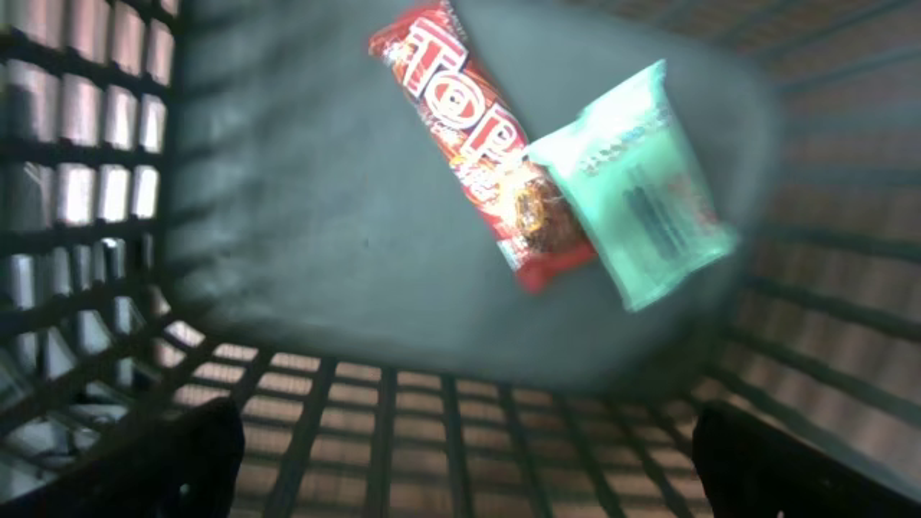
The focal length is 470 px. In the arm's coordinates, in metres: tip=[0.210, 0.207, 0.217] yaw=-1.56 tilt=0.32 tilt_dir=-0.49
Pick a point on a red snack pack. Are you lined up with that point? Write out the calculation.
Red snack pack: at (510, 189)
Spot straight below the gripper: (411, 257)
Error right in the image ≈ 0.057 m
Error up in the image ≈ 0.042 m
Image right, in the arm's axes = (cos(yaw), sin(yaw)) = (cos(-1.56), sin(-1.56)) = (0.011, -1.000)
Image up, in the arm's axes = (-sin(yaw), cos(yaw)) = (1.000, 0.011)
Move = error right * image right + error up * image up = 0.057 * (0.011, -1.000) + 0.042 * (1.000, 0.011) = (0.043, -0.057) m
Goal = tip + move = (0.210, 0.207) + (0.043, -0.057) = (0.253, 0.150) m
Distance to move = sqrt(0.043^2 + (-0.057)^2) = 0.071 m
Lined up (within 0.02 m)? 0.071 >= 0.02, so no
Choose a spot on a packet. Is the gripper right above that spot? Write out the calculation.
Packet: at (619, 158)
Spot straight below the gripper: (411, 257)
Error right in the image ≈ 0.118 m
Error up in the image ≈ 0.061 m
Image right, in the arm's axes = (cos(yaw), sin(yaw)) = (cos(-1.56), sin(-1.56)) = (0.011, -1.000)
Image up, in the arm's axes = (-sin(yaw), cos(yaw)) = (1.000, 0.011)
Move = error right * image right + error up * image up = 0.118 * (0.011, -1.000) + 0.061 * (1.000, 0.011) = (0.062, -0.117) m
Goal = tip + move = (0.210, 0.207) + (0.062, -0.117) = (0.272, 0.090) m
Distance to move = sqrt(0.062^2 + (-0.117)^2) = 0.132 m
Lined up (within 0.02 m)? 0.132 >= 0.02, so no
